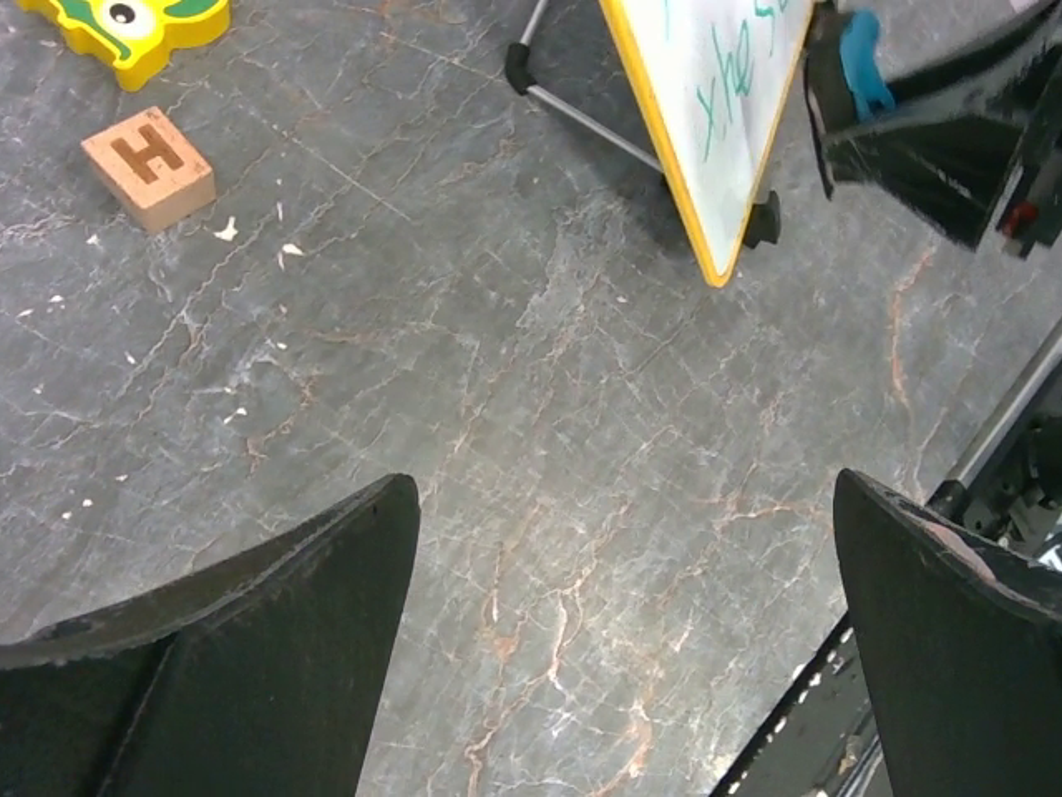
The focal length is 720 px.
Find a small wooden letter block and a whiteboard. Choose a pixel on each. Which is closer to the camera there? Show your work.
Small wooden letter block: pixel (153, 170), depth ≈ 26.0 cm
Whiteboard: pixel (711, 50), depth ≈ 30.0 cm
Comparison: 26.0 < 30.0
Closer to the camera: small wooden letter block
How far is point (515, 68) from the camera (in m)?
0.359
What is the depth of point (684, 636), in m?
0.368
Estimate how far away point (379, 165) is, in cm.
32.8
